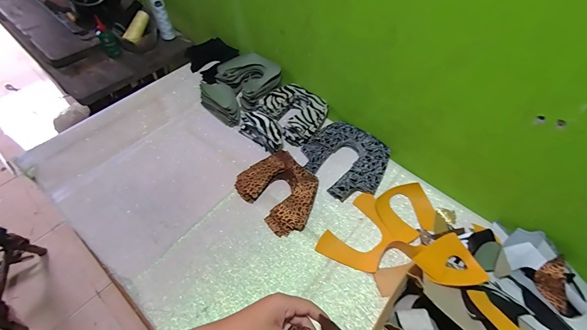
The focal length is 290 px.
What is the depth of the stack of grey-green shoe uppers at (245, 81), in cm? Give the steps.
Edges: (240, 106), (281, 67)
Actual size ≈ 15.7 cm
Size in the image = √((281 - 240)² + (106 - 67)²) = 57 px
Depth = focal length × actual size / size in the image = 290 × 15.7 / 57 = 79.9 cm
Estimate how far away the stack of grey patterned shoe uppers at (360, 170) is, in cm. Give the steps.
Edges: (317, 131), (375, 193)
Actual size ≈ 19.9 cm
Size in the image = √((375 - 317)² + (193 - 131)²) = 85 px
Depth = focal length × actual size / size in the image = 290 × 19.9 / 85 = 67.9 cm
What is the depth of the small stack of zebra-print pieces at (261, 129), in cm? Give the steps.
Edges: (241, 115), (283, 143)
Actual size ≈ 12.3 cm
Size in the image = √((283 - 241)² + (143 - 115)²) = 50 px
Depth = focal length × actual size / size in the image = 290 × 12.3 / 50 = 71.3 cm
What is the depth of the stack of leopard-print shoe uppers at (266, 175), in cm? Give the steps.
Edges: (248, 167), (304, 228)
Actual size ≈ 17.9 cm
Size in the image = √((304 - 248)² + (228 - 167)²) = 83 px
Depth = focal length × actual size / size in the image = 290 × 17.9 / 83 = 62.5 cm
